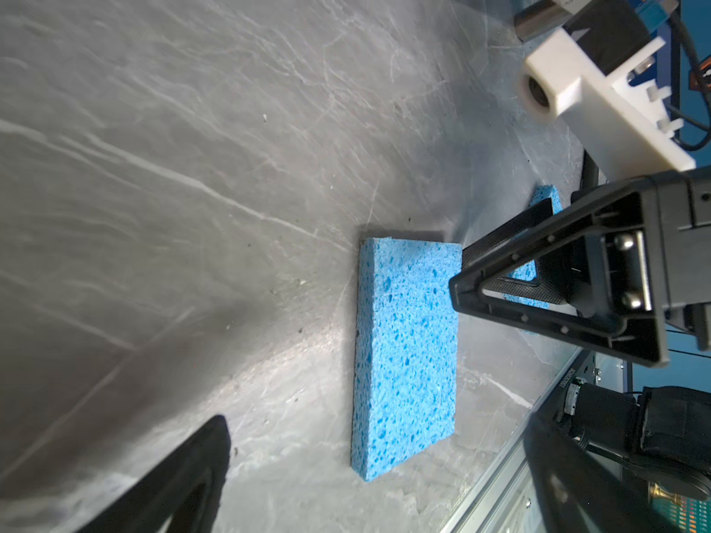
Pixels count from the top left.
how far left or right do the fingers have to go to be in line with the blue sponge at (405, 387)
1.5 cm right

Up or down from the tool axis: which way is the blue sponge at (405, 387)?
down

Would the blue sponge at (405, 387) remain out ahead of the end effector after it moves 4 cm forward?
yes

